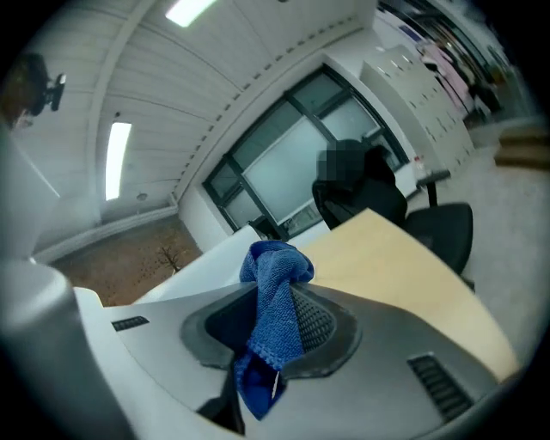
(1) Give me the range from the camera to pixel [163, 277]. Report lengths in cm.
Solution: Close to 211.2 cm.
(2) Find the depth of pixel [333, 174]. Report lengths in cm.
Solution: 64.4 cm.
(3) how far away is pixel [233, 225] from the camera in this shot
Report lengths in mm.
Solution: I'd say 2945 mm.
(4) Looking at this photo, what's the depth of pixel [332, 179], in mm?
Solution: It's 641 mm away.
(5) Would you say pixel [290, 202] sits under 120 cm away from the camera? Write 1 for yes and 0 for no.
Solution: 0
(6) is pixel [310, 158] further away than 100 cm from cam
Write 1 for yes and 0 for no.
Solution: 1
